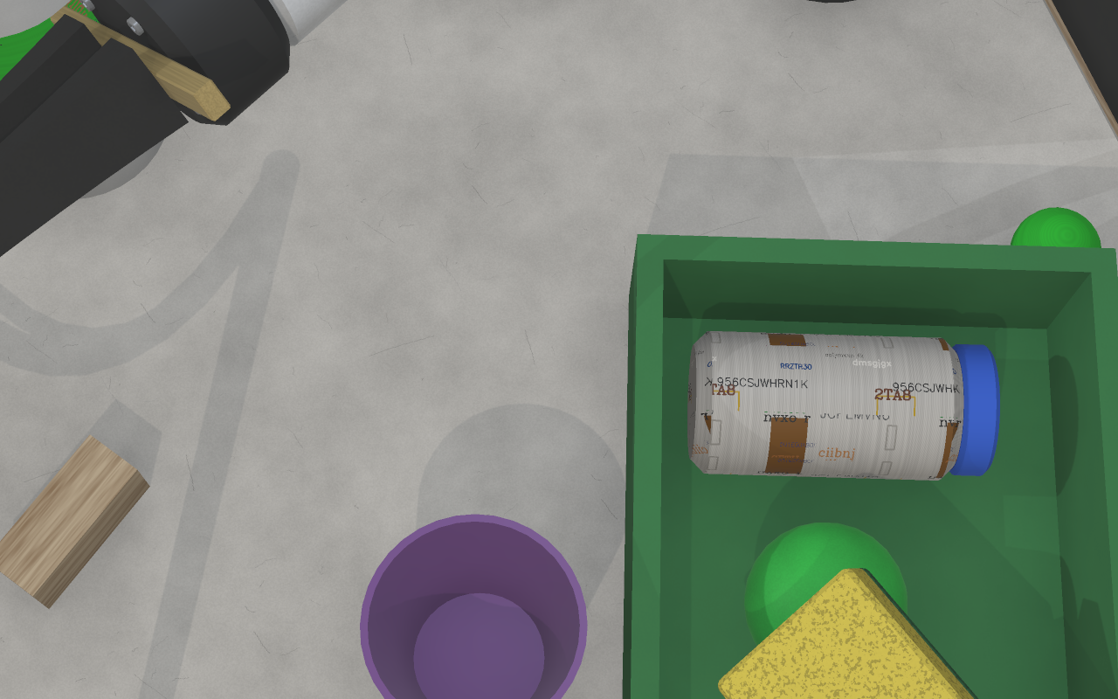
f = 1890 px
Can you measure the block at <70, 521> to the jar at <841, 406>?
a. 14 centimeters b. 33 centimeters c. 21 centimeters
b
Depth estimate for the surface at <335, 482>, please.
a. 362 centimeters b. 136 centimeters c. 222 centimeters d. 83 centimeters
d
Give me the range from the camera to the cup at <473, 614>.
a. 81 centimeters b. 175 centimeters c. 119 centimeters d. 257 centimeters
a
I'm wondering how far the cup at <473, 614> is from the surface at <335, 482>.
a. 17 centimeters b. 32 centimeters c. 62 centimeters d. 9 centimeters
d
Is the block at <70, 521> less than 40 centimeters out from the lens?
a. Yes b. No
b
